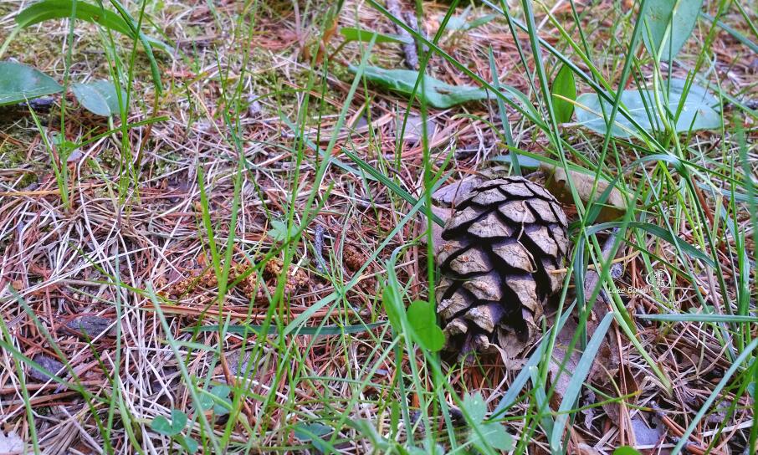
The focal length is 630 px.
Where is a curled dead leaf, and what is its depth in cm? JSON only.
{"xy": [584, 191], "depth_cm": 20.3}
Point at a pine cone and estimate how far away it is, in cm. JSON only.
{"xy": [500, 265], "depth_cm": 17.6}
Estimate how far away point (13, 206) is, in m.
0.192
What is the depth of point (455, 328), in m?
0.167
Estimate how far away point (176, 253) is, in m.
0.192
